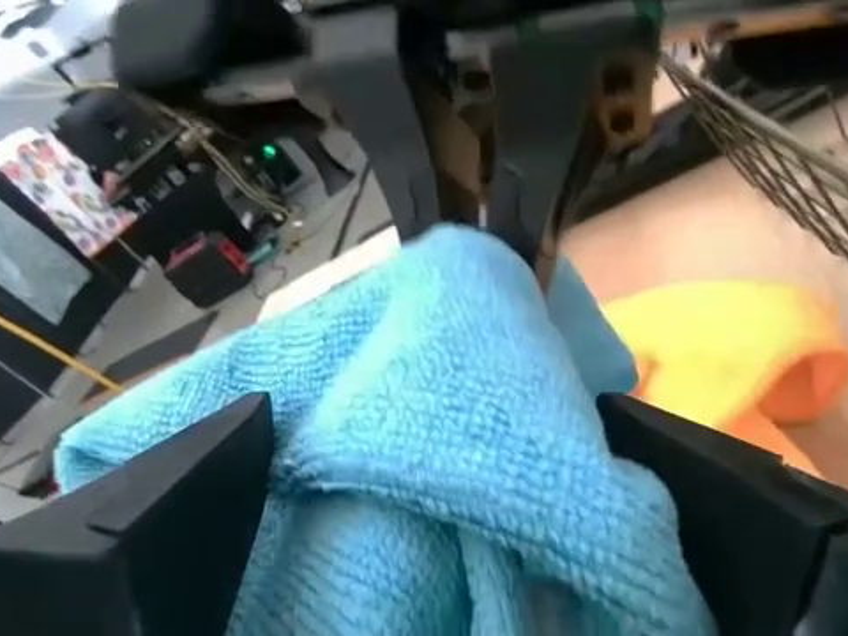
**Does the soft orange microfiber cloth located at (734, 341) need moving right or left to be centred horizontally in the frame?**
left

**Getting the soft orange microfiber cloth located at (734, 341) to the blue towel located at (463, 522) means moving it which way on screen, right or left?**
left

**When the soft orange microfiber cloth located at (734, 341) is moved over to the blue towel located at (463, 522), does it end up farther from the camera or closer to it?**
closer

**Compared to the soft orange microfiber cloth located at (734, 341), which way vertically is the blue towel located at (463, 522) in the image, down or up?**
down

